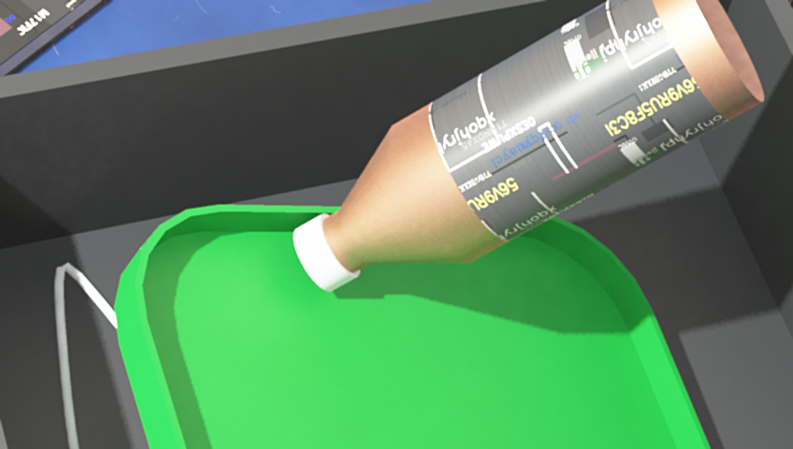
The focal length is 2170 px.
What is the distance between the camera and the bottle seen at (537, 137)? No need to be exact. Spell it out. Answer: Eighty-five centimetres
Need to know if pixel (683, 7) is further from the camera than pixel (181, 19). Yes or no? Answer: No
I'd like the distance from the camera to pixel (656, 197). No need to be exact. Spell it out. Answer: One hundred six centimetres
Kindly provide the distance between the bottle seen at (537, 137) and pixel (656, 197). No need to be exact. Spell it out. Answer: Twenty-three centimetres
